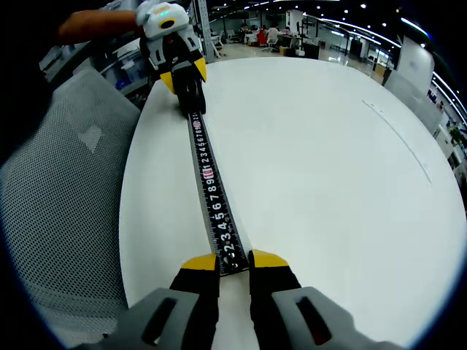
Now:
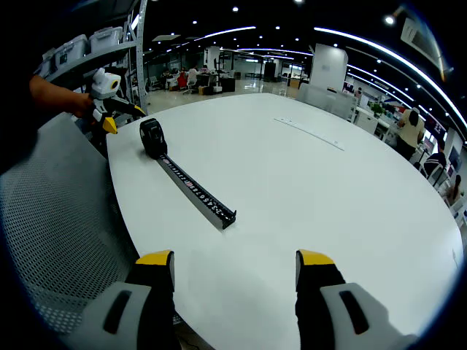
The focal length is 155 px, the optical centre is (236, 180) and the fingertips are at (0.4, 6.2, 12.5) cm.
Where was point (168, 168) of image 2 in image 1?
[193, 136]
